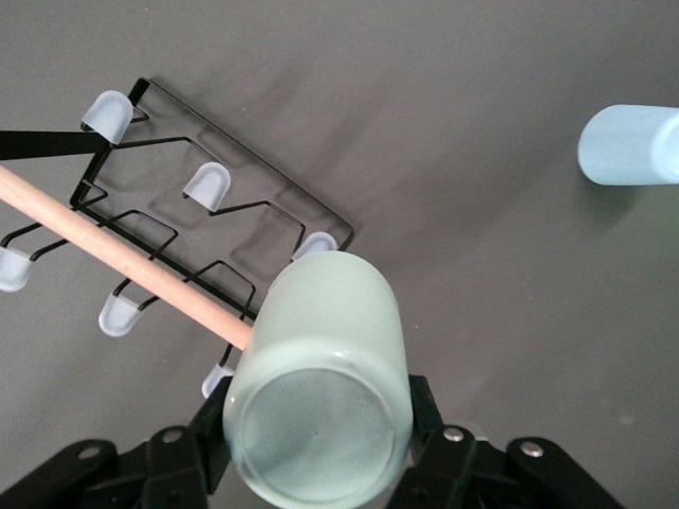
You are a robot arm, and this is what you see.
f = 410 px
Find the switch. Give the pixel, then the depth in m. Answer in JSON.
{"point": null, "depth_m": null}
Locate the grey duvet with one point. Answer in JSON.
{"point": null}
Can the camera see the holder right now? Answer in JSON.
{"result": true}
